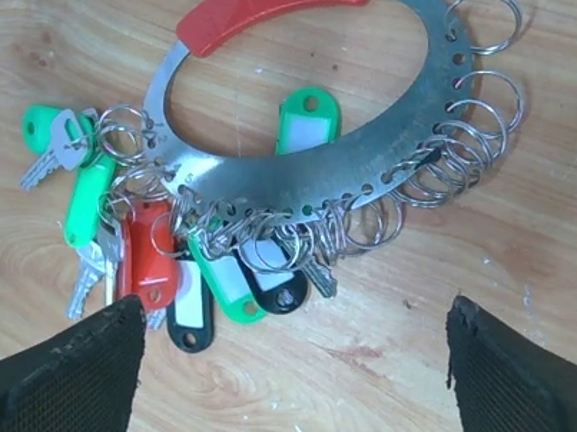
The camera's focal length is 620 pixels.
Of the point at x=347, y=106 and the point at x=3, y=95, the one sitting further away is the point at x=3, y=95.
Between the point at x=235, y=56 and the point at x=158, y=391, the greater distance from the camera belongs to the point at x=158, y=391.
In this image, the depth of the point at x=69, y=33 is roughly 0.277 metres.
